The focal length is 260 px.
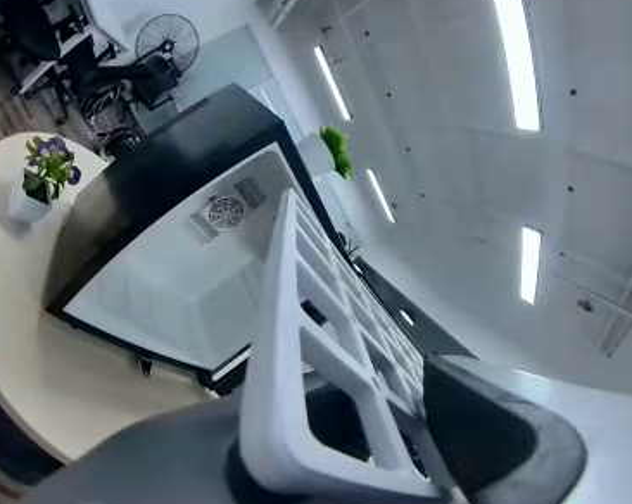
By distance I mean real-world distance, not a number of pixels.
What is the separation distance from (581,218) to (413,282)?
3460 millimetres

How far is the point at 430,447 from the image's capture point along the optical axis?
80 millimetres

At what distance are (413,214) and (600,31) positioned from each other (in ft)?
15.460

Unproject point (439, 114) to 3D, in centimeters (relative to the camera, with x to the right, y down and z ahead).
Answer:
(161.4, -193.2, 302.3)

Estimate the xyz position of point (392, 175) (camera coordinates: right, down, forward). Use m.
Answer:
(1.533, -1.604, 5.063)

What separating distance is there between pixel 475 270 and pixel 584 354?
239.9 cm

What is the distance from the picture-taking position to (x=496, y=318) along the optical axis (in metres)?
3.741

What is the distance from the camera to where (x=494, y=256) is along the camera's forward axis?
3641 millimetres

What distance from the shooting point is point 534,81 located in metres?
1.027

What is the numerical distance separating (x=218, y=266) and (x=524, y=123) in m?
1.974

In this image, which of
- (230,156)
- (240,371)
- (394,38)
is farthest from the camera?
(394,38)

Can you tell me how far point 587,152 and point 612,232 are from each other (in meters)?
0.939

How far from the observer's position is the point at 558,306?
275.5 centimetres

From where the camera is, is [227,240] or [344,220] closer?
[227,240]

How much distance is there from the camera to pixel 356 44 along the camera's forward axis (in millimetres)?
3542

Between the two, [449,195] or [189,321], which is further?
[449,195]

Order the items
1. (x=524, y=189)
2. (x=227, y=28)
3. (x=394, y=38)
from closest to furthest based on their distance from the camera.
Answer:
(x=524, y=189) → (x=394, y=38) → (x=227, y=28)

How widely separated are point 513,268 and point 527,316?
3.180ft

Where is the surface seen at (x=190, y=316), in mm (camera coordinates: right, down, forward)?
(-343, 173, 712)

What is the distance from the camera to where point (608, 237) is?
5.249 feet

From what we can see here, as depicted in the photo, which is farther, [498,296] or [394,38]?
[498,296]

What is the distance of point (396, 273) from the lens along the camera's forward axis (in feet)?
17.592

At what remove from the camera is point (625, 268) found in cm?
151.9
